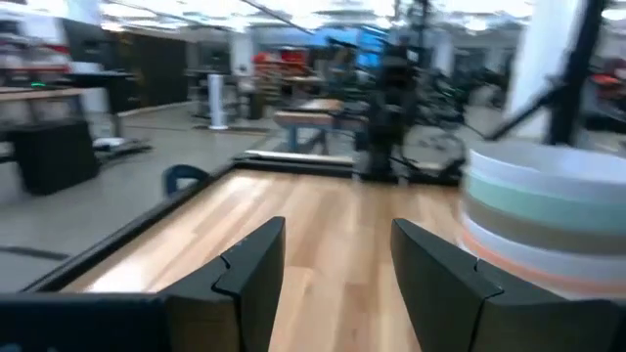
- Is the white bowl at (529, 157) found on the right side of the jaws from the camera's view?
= Yes
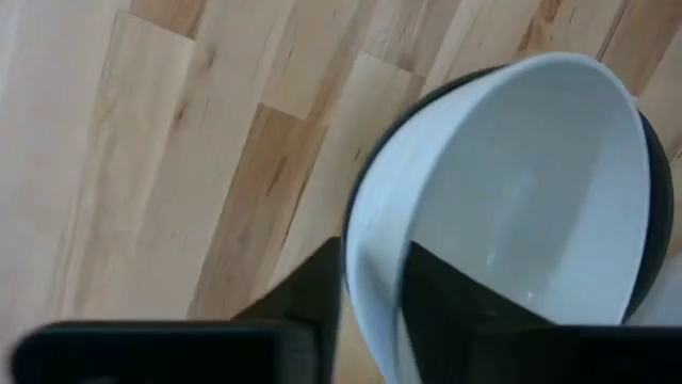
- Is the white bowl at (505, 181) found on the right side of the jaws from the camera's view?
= Yes
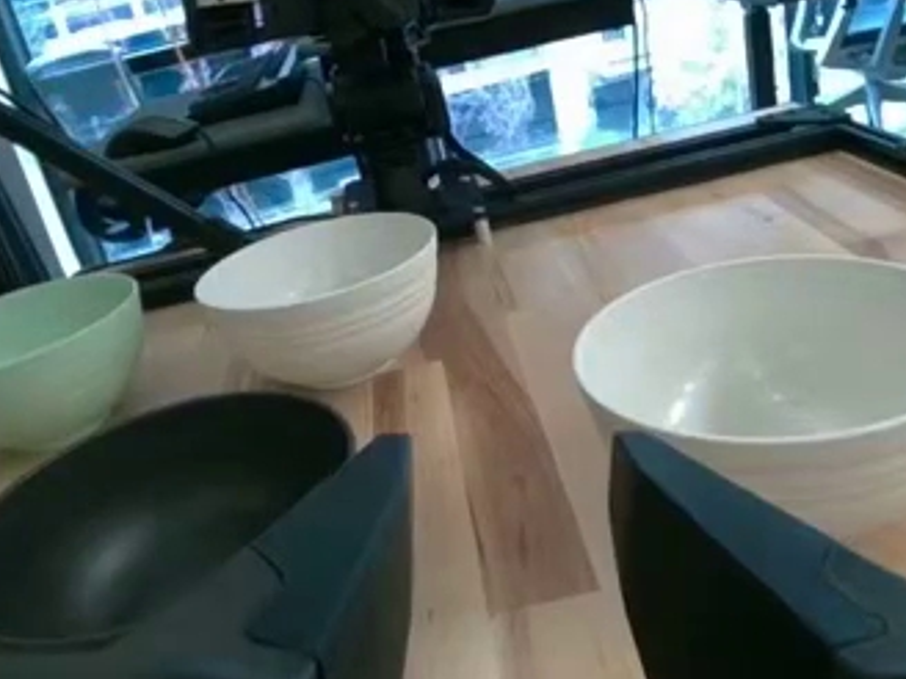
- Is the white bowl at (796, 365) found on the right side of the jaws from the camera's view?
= Yes
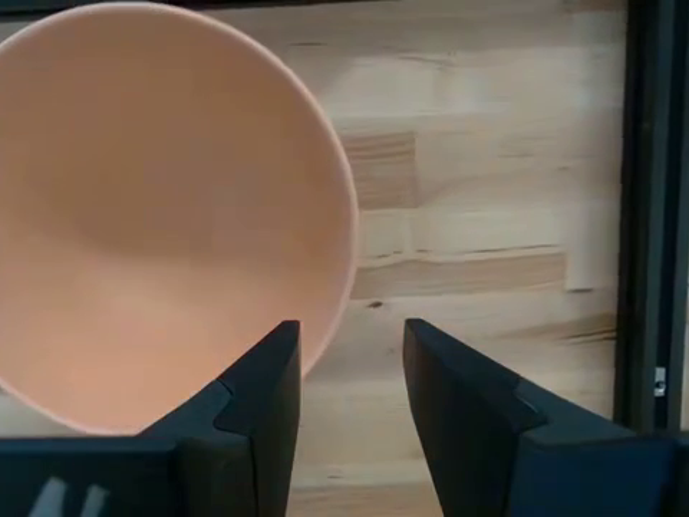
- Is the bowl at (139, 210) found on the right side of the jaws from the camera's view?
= No
